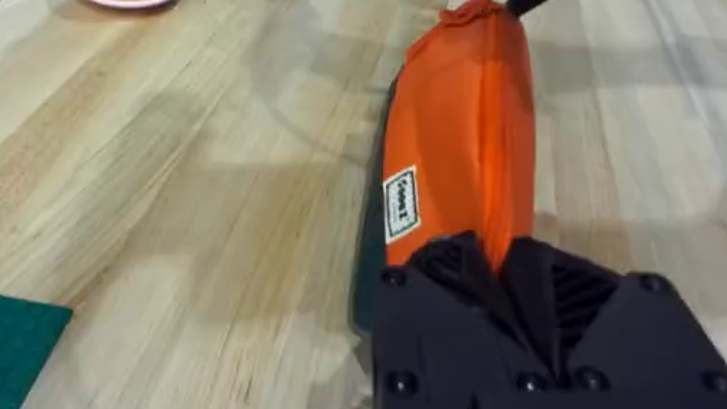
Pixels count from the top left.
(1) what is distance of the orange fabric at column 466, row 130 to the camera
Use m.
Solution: 0.231m
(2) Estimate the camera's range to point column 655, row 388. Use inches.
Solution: 4.1in
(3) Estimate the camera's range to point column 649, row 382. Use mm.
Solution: 105mm
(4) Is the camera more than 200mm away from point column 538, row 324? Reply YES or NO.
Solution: NO
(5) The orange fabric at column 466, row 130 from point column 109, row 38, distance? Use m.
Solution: 0.271m
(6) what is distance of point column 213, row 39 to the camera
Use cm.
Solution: 38.6cm
